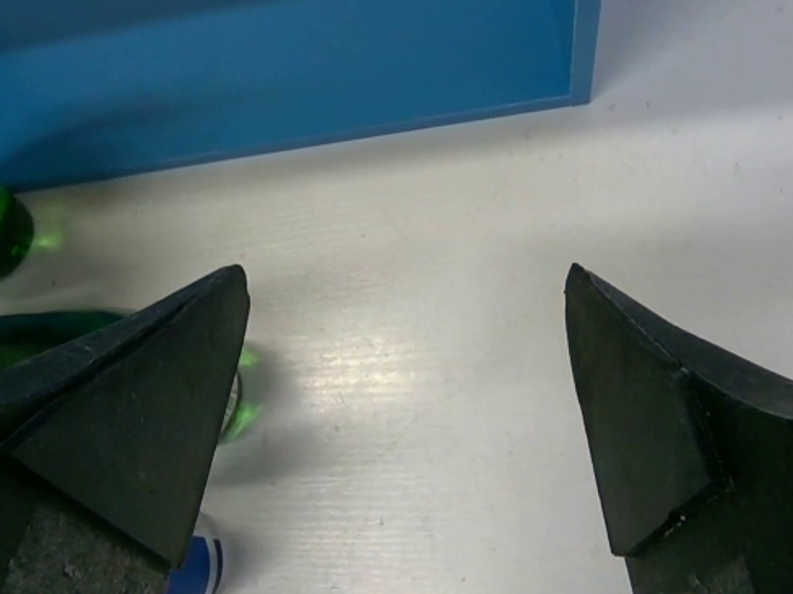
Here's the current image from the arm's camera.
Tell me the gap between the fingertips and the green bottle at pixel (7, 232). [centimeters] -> I'd put it at 33.8 cm.
